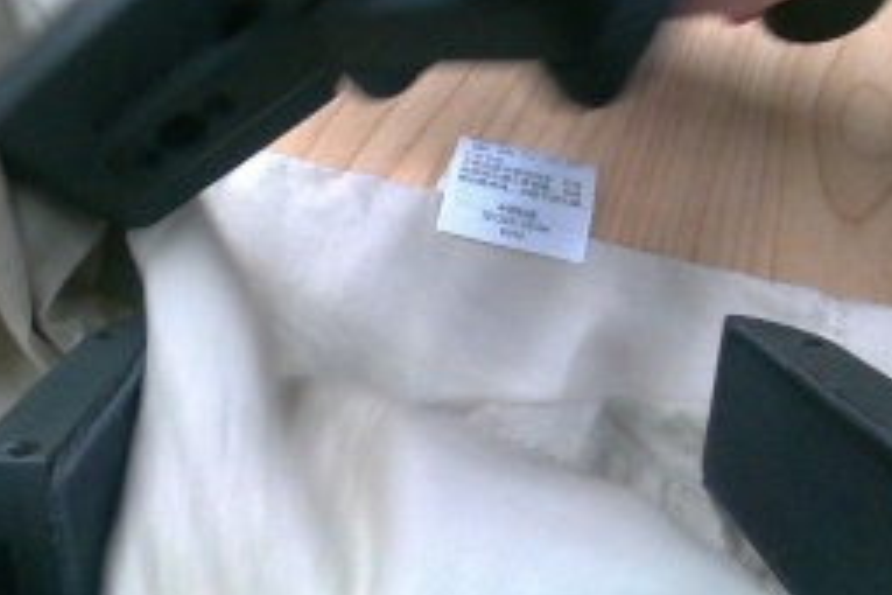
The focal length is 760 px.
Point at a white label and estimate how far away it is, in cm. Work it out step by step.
Location: (515, 194)
Edge pixels: (443, 181), (592, 216)
Size in pixels = sqrt((592 - 443)**2 + (216 - 181)**2) = 153 px
Physical size ~ 3.0 cm
Depth = focal length * physical size / size in pixels = 760 * 3.0 / 153 = 14.9 cm
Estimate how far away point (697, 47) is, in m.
0.176
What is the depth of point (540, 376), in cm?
12.6
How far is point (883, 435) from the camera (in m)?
0.065
